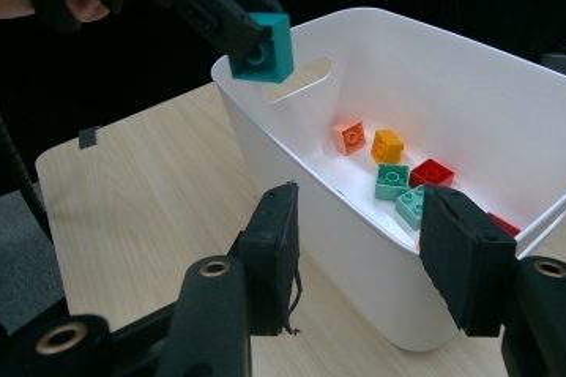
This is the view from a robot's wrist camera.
How much jaw opening does the green square plastic brick at [393, 174] require (centimeters)? No need to be exact.
That'd be about 3 cm.
What distance is the teal brick at [410, 199] from the camera at (centimeters)? No need to be exact.
32 cm from the camera.
How far is it from the white bin at [516, 125] over to the teal brick at [410, 199] (centimeters)? No need to be exact.
Just about 11 cm.
In this picture, how far from the camera is the green square plastic brick at [393, 174] (centimeters)? No need to be exact.
Its depth is about 35 cm.
Can you tell how far the white bin at [516, 125] is from the camera (centimeters)? No need to be exact.
Roughly 27 cm.
